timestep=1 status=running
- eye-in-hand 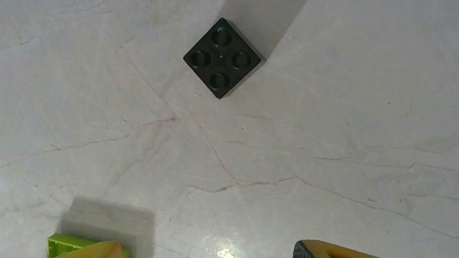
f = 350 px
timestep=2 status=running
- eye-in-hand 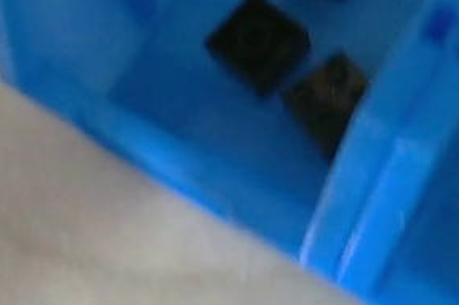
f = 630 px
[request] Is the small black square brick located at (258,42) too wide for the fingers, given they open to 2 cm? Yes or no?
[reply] Yes
